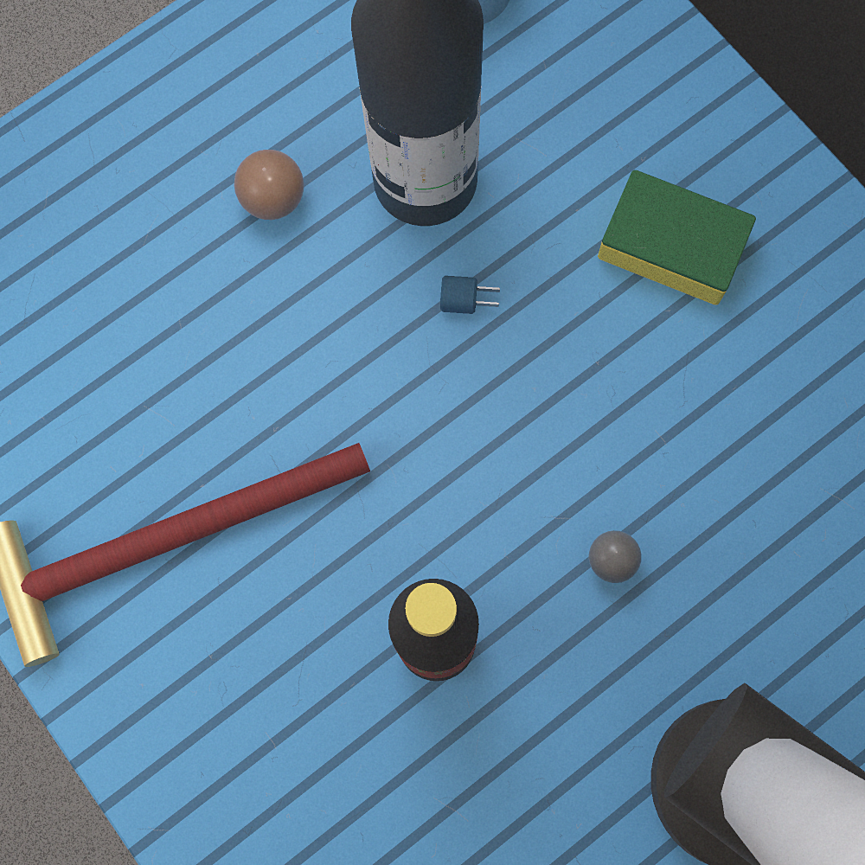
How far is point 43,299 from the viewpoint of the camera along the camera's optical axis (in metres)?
1.037

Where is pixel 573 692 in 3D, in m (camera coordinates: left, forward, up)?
(-0.106, 0.951, -0.197)

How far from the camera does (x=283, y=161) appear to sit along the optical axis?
3.307 ft

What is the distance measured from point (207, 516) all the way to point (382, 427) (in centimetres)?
15.5

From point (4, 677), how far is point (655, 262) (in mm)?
1210

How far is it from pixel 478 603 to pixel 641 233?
320 mm

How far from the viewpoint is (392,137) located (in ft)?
2.969

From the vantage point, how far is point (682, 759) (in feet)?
2.816

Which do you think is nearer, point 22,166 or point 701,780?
point 701,780

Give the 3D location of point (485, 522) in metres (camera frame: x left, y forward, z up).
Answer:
(-0.042, 0.984, -0.070)

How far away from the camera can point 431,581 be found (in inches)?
32.54

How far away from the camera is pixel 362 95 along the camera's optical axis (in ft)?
2.941

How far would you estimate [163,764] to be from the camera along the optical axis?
3.096 feet

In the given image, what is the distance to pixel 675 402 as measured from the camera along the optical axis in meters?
1.005

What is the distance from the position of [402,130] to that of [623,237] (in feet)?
0.704

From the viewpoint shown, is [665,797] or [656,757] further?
[656,757]

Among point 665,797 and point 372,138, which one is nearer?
point 665,797
